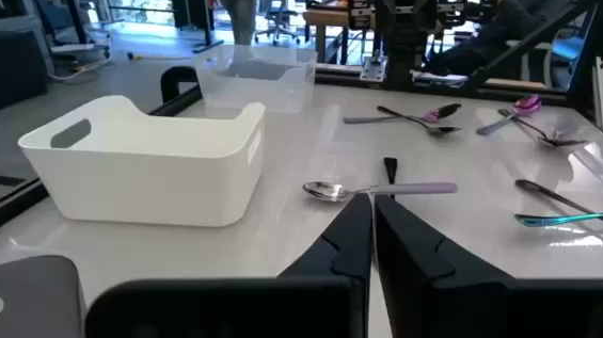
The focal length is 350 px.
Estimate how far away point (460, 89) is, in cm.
71.5
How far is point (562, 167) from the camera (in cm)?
47.9
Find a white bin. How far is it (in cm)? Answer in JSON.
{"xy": [133, 166], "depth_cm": 29.2}
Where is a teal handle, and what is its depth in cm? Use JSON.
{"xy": [532, 221], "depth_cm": 34.5}
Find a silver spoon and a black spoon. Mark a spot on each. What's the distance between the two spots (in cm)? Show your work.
Silver spoon: at (328, 192), depth ≈ 38.5 cm
Black spoon: at (439, 131), depth ≈ 54.2 cm
Difference across the image ≈ 18.5 cm
Depth difference = 54.2 - 38.5 = 15.7 cm
Total distance = sqrt(difference across the image^2 + depth difference^2) = sqrt(18.5^2 + 15.7^2) = 24.3 cm
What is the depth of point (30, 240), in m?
0.312
